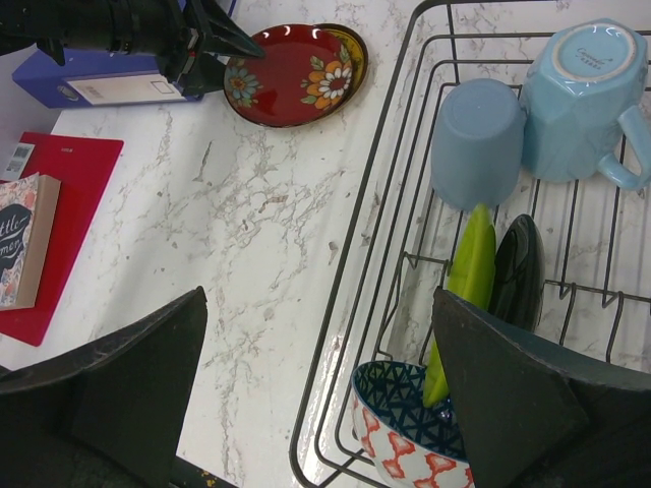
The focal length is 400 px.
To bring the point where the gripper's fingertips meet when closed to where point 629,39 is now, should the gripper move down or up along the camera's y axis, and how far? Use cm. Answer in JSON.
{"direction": "up", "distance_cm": 15.4}

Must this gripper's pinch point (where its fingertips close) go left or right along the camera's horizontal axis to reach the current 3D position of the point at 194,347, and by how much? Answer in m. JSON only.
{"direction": "left", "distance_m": 0.042}

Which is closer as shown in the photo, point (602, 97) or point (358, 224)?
point (602, 97)

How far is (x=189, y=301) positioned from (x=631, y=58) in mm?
302

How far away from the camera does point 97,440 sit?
7.7 cm

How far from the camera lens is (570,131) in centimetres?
28.7

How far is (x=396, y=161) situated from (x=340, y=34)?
0.196 metres

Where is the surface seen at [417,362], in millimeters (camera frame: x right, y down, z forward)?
(86, 108, 365)

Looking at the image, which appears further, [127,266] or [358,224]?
[127,266]

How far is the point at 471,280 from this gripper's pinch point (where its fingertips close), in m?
0.131

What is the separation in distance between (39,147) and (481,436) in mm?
790

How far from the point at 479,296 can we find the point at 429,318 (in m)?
0.135

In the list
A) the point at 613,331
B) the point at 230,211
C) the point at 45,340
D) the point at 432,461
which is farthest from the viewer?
the point at 45,340

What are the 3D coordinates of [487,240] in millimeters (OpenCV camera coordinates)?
(103, -3, 249)

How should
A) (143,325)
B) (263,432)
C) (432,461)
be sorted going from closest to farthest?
1. (143,325)
2. (432,461)
3. (263,432)

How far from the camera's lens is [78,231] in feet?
1.869

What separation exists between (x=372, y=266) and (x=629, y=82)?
247 mm

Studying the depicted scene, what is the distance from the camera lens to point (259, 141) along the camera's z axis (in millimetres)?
508

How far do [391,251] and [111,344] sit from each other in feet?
1.093

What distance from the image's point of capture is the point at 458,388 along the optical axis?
121 millimetres

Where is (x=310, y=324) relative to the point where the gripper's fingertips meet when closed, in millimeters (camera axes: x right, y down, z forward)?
(-11, 61, 261)

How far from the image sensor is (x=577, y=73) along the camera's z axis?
261 millimetres

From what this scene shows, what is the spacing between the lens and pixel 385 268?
1.318 feet

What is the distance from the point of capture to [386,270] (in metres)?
0.401

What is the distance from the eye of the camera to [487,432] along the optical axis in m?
0.100

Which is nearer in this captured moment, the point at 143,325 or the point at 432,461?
the point at 143,325

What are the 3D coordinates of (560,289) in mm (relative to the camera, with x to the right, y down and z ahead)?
(206, 38, 342)
